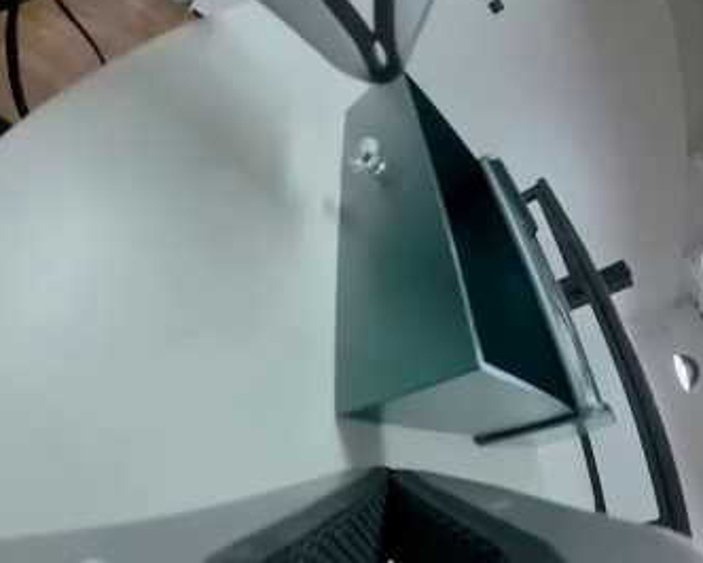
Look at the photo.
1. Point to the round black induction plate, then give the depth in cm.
round black induction plate not found
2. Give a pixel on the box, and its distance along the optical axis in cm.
(x=416, y=303), 10.3 centimeters
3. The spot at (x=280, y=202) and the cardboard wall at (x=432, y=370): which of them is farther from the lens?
not in frame
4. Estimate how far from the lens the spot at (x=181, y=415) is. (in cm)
approx. 7.3 centimeters
